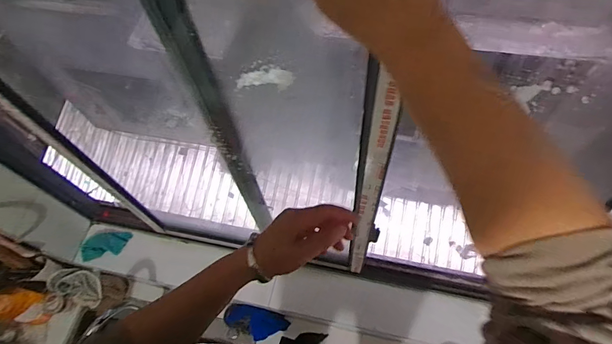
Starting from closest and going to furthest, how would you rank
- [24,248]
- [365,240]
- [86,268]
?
[365,240]
[24,248]
[86,268]

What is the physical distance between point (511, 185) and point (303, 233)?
0.238 metres

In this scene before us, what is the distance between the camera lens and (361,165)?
0.643 meters

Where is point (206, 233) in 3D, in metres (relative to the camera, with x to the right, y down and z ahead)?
(-0.365, 0.226, 1.383)

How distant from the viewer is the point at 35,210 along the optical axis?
3.864 feet

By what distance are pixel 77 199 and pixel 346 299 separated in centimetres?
103.1

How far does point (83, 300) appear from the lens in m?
1.418

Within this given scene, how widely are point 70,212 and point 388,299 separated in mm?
1131

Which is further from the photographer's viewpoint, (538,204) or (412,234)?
(412,234)

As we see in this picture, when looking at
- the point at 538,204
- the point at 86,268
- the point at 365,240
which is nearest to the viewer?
the point at 538,204

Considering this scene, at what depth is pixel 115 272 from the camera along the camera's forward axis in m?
1.400

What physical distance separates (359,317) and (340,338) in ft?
0.344

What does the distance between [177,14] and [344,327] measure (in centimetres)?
118.6

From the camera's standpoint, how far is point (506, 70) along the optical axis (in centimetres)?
44.8

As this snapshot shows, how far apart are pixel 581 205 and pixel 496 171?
51 millimetres

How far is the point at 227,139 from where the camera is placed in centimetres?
69.8

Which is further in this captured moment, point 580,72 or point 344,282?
point 344,282

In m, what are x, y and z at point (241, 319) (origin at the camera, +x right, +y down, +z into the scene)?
(-0.232, 0.532, 1.355)

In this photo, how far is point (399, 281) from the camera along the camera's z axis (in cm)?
133.1

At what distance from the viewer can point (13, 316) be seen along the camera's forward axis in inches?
52.70

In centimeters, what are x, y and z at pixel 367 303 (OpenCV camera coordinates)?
(22.1, 47.0, 134.4)

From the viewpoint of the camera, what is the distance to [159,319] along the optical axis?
0.390 metres

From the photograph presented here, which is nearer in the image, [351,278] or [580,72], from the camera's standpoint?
[580,72]
